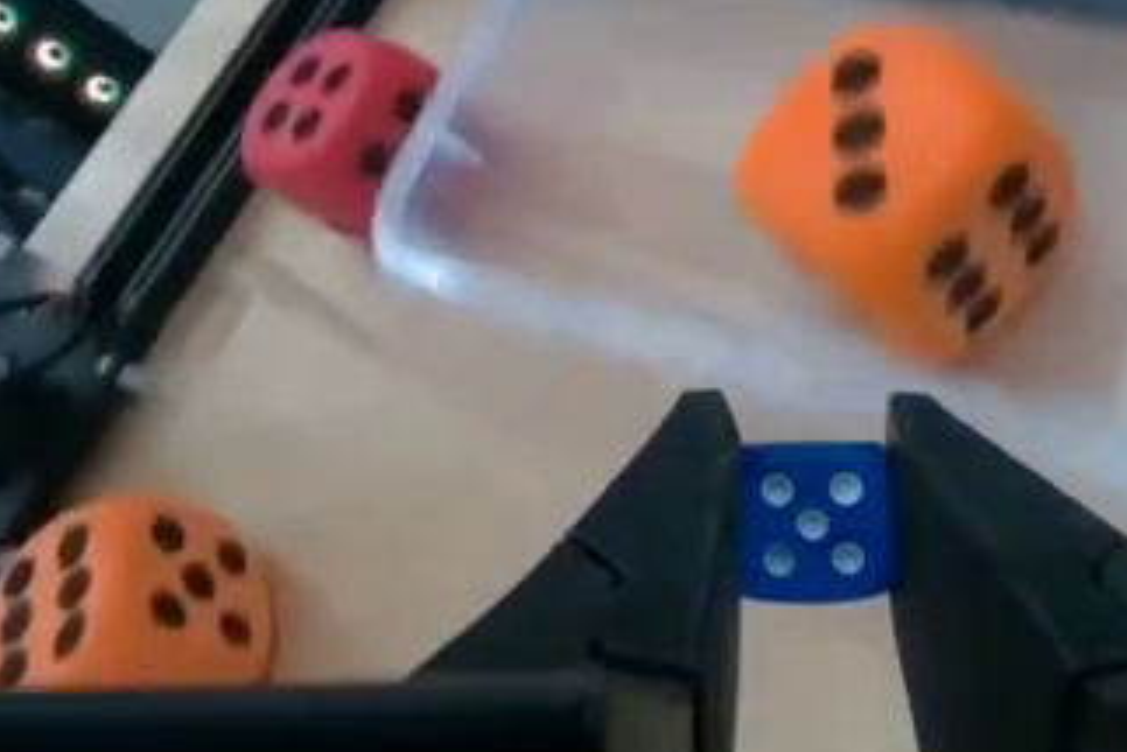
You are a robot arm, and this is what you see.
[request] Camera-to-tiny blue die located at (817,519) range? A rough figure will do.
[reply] 4 inches
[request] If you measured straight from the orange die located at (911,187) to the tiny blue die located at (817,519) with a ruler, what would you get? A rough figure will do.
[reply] 10 inches
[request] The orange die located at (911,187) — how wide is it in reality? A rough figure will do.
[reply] 4 inches
